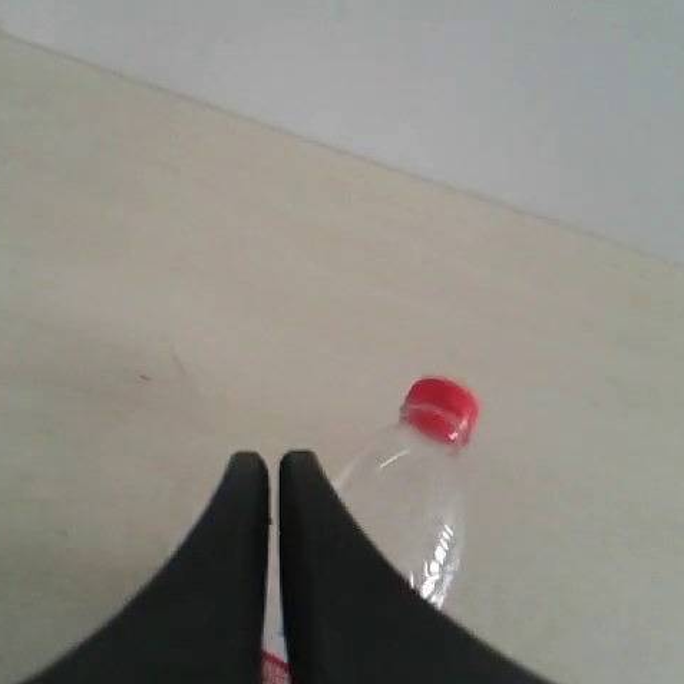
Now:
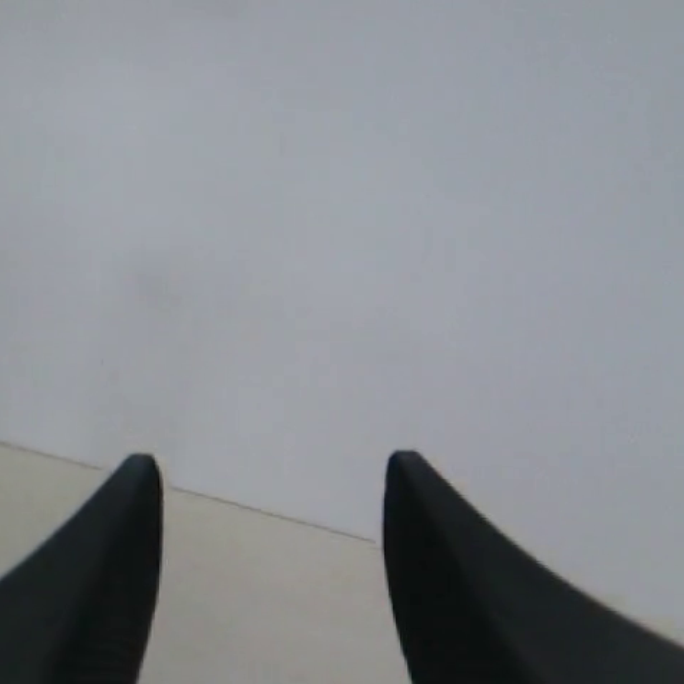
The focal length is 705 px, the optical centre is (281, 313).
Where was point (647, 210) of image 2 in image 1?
out of view
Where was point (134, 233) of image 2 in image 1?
out of view
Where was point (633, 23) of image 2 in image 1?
out of view
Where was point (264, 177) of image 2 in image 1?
out of view
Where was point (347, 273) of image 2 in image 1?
out of view
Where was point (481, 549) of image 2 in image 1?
on the gripper
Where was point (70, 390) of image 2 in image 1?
[272, 58]
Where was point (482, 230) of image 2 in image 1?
out of view
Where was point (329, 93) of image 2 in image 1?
out of view
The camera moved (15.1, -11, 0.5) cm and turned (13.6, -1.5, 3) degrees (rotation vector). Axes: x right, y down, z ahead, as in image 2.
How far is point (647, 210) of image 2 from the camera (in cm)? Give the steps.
Match in image 1: out of view, so can't triangulate
Estimated depth ≈ 43.5 cm
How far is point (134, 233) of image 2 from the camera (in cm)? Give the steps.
Match in image 1: out of view, so can't triangulate
Estimated depth ≈ 45.7 cm
